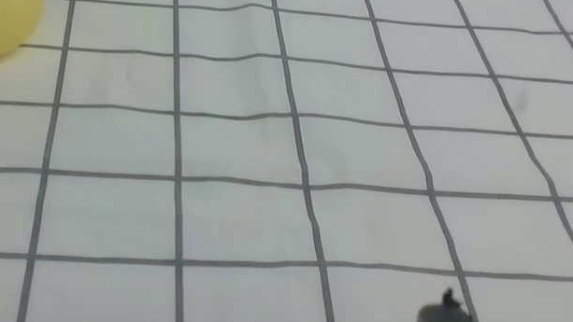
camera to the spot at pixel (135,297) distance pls Approximately 10.8 inches.
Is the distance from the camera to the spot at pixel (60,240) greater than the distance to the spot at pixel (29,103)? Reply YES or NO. NO.
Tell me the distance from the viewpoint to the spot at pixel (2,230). 11.3 inches, roughly.
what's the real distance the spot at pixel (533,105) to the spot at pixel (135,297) About 8.3 inches.
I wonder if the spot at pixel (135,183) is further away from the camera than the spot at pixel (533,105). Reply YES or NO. NO.
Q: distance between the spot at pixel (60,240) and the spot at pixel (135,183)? Roughly 1.6 inches in a straight line.
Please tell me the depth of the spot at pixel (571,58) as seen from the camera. Roughly 17.0 inches.
